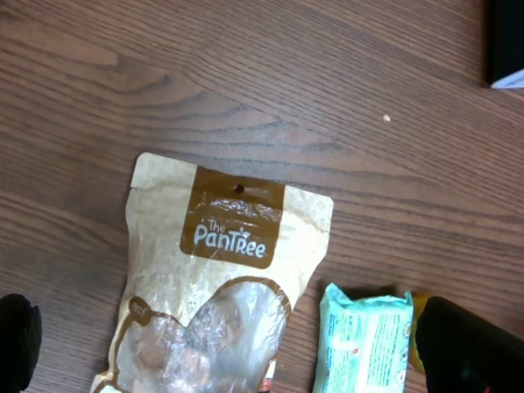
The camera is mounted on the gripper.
required lateral move for the packet near (367,324) ... Right.
the Pantree pouch near (229,231) approach depth from fingertips ... 15.7 centimeters.
the packet near (367,324) up/down from approach axis (gripper frame) ... 15.2 centimeters down.
